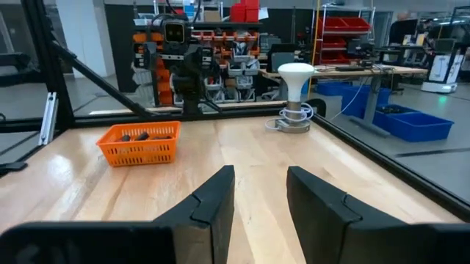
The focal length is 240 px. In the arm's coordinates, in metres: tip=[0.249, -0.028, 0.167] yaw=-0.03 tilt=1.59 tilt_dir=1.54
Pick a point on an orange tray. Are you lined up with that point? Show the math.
Orange tray: pixel (149, 151)
Going straight down, the gripper lands: below the image
Gap right in the image ≈ -0.184 m
Gap up in the image ≈ 0.330 m
Image right, in the arm's axes = (cos(yaw), sin(yaw)) = (cos(-0.03), sin(-0.03)) = (1.000, -0.030)
Image up, in the arm's axes = (-sin(yaw), cos(yaw)) = (0.030, 1.000)
Move = gap right × image right + gap up × image up = -0.184 × (1.000, -0.030) + 0.330 × (0.030, 1.000) = (-0.174, 0.336) m
New position = tip + move = (0.249, -0.028) + (-0.174, 0.336) = (0.075, 0.308) m
Length of the move = √((-0.174)² + 0.336²) = 0.378 m
Lined up (within 0.02 m)? 0.378 ≥ 0.02, so no
